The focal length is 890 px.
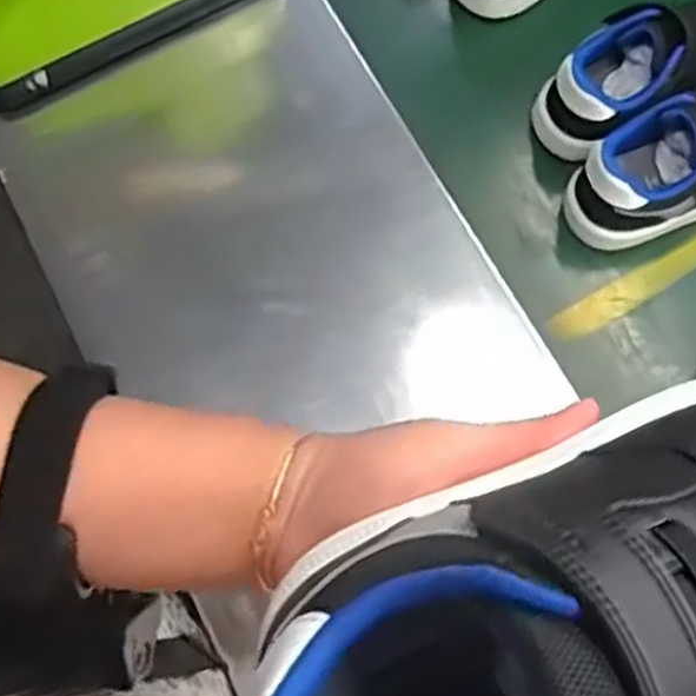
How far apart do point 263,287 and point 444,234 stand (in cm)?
13.0

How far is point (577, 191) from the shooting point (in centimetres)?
62.6

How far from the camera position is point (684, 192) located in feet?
1.838

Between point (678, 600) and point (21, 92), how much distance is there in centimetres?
58.0

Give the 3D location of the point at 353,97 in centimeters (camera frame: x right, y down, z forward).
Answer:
(0.6, -18.1, 63.3)

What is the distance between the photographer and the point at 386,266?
0.606 metres

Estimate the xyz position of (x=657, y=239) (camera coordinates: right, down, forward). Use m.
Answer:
(0.222, -0.078, 0.613)

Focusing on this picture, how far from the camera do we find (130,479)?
0.315 m

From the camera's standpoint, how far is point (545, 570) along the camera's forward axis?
0.208m

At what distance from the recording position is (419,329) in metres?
0.591

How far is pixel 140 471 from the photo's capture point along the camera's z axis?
316 mm

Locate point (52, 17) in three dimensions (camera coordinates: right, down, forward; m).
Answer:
(-0.194, -0.222, 0.604)

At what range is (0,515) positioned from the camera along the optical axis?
30.9 cm

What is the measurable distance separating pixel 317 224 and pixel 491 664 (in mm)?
408

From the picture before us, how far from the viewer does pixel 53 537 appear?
0.312 meters
